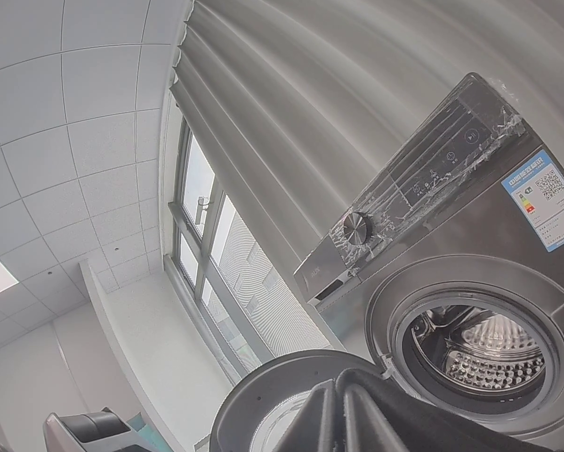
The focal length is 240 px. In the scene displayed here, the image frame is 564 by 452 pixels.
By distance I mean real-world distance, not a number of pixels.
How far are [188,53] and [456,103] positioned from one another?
6.484ft

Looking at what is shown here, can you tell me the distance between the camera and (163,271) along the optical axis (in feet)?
13.719

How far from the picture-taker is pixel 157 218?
3313 mm

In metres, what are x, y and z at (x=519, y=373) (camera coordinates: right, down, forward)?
(0.490, 0.308, 0.299)

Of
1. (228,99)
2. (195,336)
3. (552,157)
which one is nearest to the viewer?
(552,157)

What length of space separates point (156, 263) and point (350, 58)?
4.242 metres

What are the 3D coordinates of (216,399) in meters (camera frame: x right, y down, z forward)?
(-1.118, 2.557, 3.183)

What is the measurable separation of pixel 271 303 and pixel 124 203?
6.749ft

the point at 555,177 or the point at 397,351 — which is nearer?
the point at 555,177

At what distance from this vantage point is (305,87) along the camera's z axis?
0.953 m

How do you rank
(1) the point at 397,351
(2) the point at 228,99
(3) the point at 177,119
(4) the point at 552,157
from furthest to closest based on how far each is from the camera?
(3) the point at 177,119, (2) the point at 228,99, (1) the point at 397,351, (4) the point at 552,157

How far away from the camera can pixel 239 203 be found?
1472mm

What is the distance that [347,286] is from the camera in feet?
1.594

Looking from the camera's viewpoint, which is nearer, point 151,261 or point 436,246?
point 436,246

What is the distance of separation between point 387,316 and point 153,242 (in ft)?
12.690

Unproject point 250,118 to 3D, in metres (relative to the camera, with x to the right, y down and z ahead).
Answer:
(-0.177, -0.564, 1.266)

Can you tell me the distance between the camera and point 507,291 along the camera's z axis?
9.45 inches

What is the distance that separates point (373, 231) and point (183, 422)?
4000mm

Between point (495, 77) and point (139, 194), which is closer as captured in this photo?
point (495, 77)

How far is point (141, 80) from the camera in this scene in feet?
5.887

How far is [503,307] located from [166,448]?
3559 mm

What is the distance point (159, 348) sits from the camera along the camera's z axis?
11.141 feet

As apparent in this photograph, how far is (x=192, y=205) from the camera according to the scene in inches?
114.45
